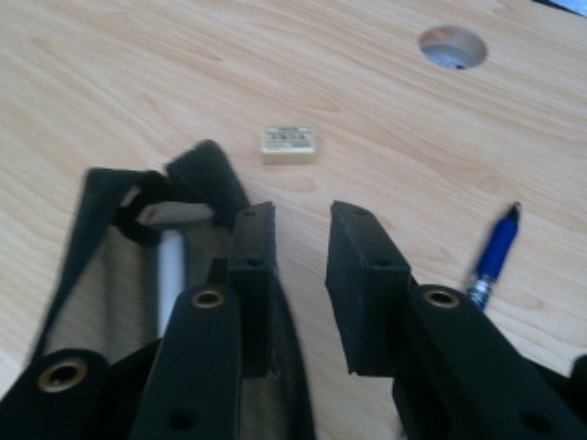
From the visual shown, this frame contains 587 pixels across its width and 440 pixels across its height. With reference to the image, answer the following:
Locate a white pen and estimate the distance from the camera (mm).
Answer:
[169,266], 203 mm

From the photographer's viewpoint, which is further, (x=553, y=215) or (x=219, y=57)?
(x=219, y=57)

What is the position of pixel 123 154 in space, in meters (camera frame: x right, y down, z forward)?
(-0.109, -0.042, 0.248)

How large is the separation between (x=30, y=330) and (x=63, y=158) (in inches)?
4.34

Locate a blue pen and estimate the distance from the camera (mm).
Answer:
(494,253), 216 mm

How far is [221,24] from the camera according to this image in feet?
1.025

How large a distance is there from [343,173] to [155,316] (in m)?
0.137

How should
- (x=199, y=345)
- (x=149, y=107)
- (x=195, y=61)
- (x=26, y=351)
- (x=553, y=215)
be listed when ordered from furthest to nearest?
(x=195, y=61), (x=149, y=107), (x=553, y=215), (x=26, y=351), (x=199, y=345)

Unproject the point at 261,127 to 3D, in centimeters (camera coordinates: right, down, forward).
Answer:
(-2.2, -6.1, 26.2)

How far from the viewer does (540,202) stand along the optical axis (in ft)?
0.797

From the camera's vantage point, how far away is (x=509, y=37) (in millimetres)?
314

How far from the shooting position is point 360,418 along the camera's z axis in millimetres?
183

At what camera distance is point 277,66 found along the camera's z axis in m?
0.291

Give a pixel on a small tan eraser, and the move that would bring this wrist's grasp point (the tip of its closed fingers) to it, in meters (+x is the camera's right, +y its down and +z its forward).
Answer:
[288,143], offset (-0.003, -0.052, 0.128)

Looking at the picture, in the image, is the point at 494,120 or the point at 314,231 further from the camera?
the point at 494,120

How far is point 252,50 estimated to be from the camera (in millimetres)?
299

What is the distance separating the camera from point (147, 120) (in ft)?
0.860

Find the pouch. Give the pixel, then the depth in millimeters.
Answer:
(99,275), 208 millimeters

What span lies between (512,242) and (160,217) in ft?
0.630

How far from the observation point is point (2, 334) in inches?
7.51

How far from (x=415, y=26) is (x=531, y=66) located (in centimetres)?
8.8
